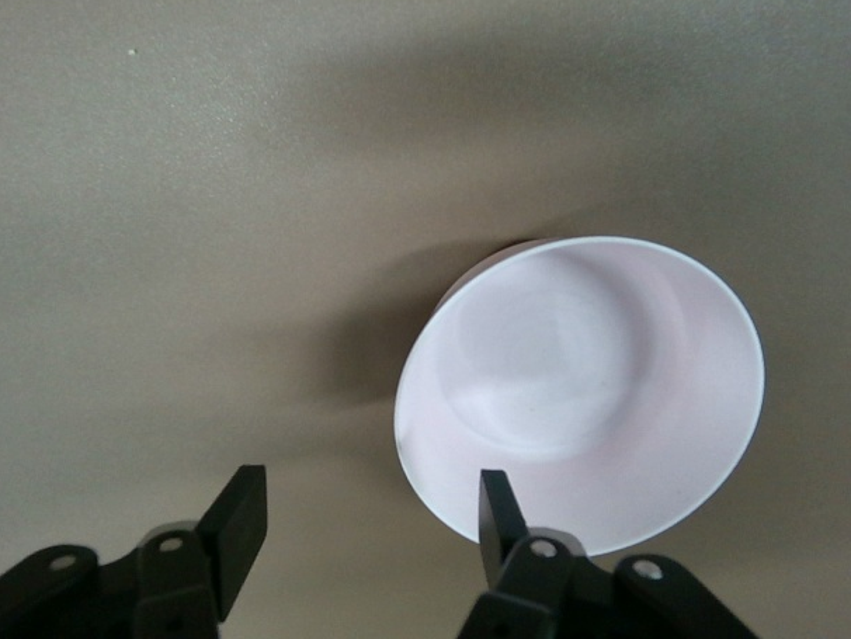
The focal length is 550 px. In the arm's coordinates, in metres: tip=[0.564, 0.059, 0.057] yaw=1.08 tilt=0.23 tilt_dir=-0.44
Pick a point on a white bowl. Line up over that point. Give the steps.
White bowl: pixel (590, 365)
Where the gripper would land: (378, 414)
Offset right in the picture ≈ 0.084 m
Offset up in the picture ≈ 0.022 m
Picture right, in the arm's axes = (cos(yaw), sin(yaw)) = (cos(1.08), sin(1.08)) = (0.471, 0.882)
Picture up, in the arm's axes = (-sin(yaw), cos(yaw)) = (-0.882, 0.471)
Move = offset right · picture right + offset up · picture up = 0.084 · (0.471, 0.882) + 0.022 · (-0.882, 0.471) = (0.020, 0.084) m
New position = tip + move = (0.564, 0.059) + (0.020, 0.084) = (0.584, 0.143) m
Distance to move = √(0.020² + 0.084²) = 0.086 m
Lined up to begin with (within 0.02 m)? 0.086 ≥ 0.02, so no
